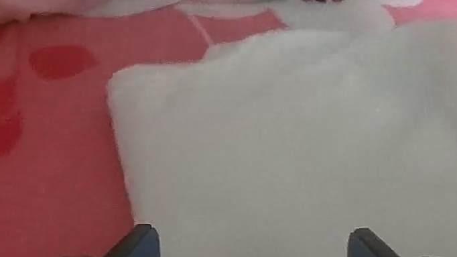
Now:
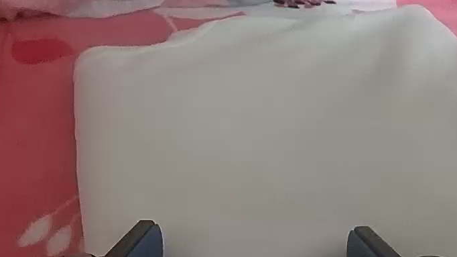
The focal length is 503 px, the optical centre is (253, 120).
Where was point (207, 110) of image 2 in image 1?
[263, 155]
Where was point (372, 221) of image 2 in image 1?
out of view
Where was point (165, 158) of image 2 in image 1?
[229, 219]
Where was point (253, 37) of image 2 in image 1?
[296, 57]
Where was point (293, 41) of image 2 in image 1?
[339, 63]
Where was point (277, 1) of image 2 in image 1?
out of view
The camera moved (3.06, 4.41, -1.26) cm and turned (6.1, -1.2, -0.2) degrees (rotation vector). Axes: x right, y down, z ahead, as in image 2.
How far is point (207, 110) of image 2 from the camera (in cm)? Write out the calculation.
Match in image 1: (263, 155)
Lens distortion: small
Corrected for the turn = (263, 155) rotated by (-6.1, 1.2, 0.2) degrees = (274, 210)
Parallax in y = 210 - 110 = 100 px
Pixels from centre = 210 - 120 = 90 px
Depth = (focal length · move down - pixels from centre · move ahead) / parallax = (503 · 4.41 - 90 · (-1.26)) / 100 = (2218.23 - (-113.4)) / 100 = 2331.63 / 100 = 23.3 cm
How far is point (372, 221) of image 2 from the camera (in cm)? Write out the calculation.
Match in image 1: out of view, so can't triangulate
Estimated depth ≈ 17.7 cm
